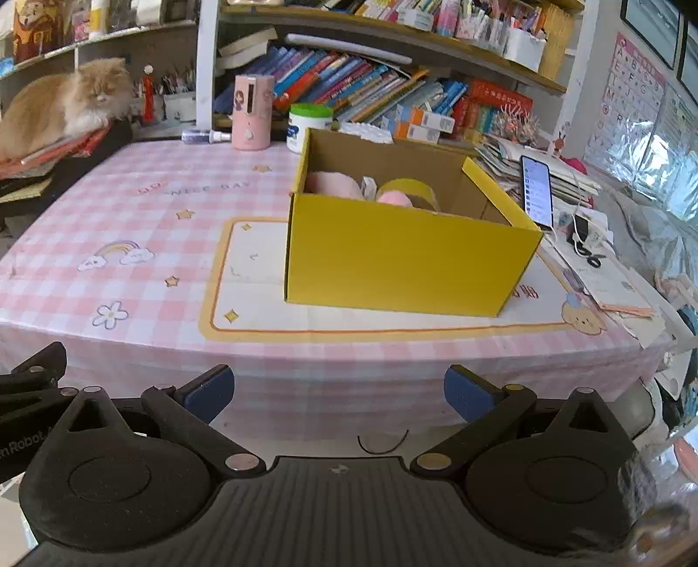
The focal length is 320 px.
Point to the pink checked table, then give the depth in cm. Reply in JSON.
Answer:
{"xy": [144, 209], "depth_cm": 41.1}

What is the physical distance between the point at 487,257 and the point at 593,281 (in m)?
0.334

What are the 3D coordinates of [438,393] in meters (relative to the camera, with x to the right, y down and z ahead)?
(0.112, 0.111, 0.332)

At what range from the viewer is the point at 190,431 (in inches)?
2.60

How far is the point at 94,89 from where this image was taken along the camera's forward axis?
1.491 ft

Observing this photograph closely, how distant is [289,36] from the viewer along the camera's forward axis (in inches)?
22.08

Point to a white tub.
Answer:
(308, 122)

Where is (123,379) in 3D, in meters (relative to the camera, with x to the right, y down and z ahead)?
(-0.215, 0.089, 0.271)

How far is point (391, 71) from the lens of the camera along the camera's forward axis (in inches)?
26.52

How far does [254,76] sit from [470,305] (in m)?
0.577

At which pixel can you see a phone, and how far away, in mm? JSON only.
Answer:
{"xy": [537, 190], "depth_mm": 547}

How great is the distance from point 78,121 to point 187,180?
1.177ft

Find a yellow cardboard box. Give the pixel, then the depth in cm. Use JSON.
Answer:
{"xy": [410, 257], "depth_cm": 28.1}

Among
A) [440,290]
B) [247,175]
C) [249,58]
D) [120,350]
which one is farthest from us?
[249,58]

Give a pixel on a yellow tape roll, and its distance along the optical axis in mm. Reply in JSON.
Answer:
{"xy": [408, 190], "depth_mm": 369}

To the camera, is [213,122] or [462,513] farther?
[213,122]

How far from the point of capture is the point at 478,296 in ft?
1.043

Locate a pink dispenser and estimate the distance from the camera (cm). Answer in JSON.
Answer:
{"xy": [252, 111], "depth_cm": 56.8}

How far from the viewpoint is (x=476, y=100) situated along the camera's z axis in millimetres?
737

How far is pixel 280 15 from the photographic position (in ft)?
1.782

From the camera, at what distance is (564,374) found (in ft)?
1.170

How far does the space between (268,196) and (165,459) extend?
466 millimetres

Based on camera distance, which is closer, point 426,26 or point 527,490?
point 527,490
